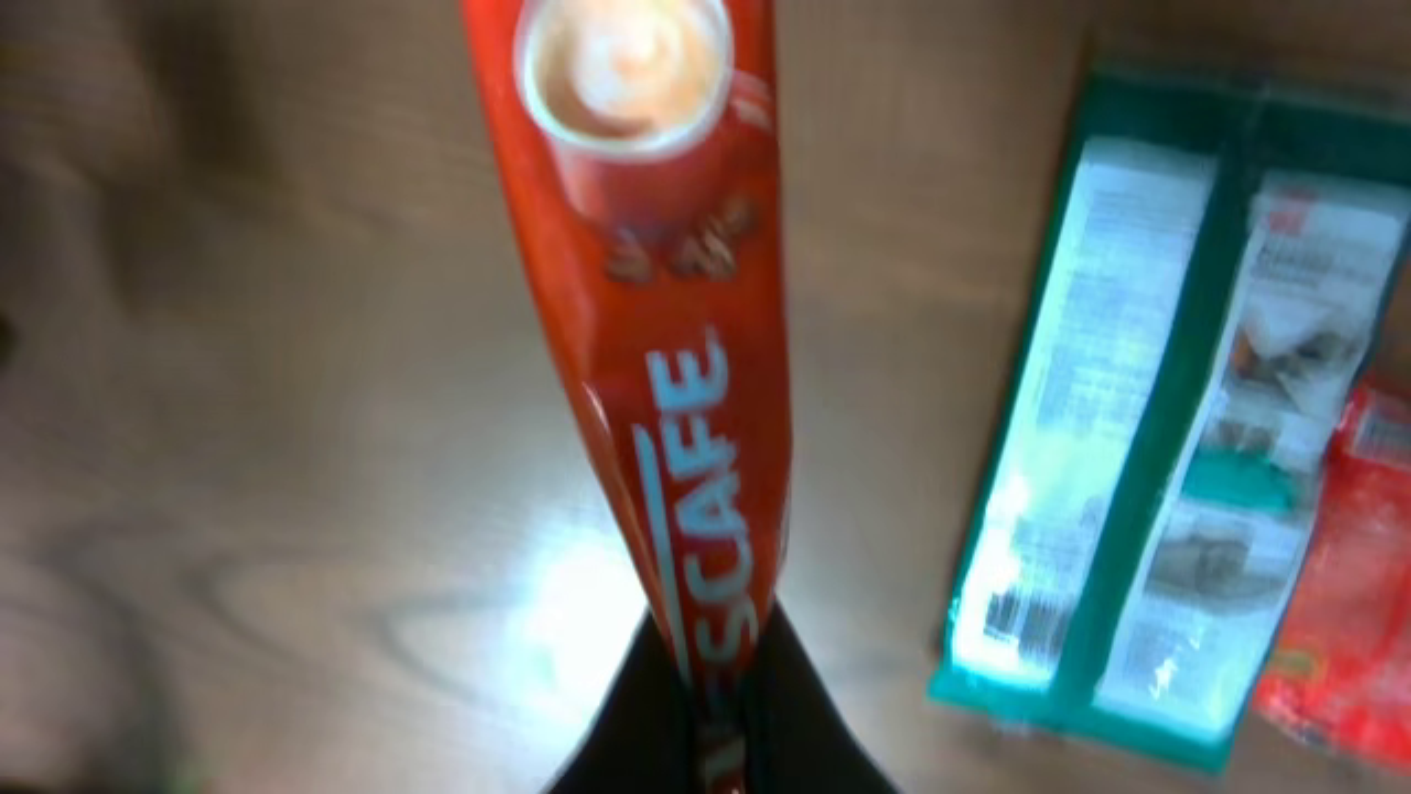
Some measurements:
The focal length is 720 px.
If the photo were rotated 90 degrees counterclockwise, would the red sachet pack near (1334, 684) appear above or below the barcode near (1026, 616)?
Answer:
Above
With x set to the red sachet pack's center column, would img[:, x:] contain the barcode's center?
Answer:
No
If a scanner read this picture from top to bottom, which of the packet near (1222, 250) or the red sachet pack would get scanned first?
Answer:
The packet
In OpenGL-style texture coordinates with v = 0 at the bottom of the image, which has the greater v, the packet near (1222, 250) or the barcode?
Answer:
The packet
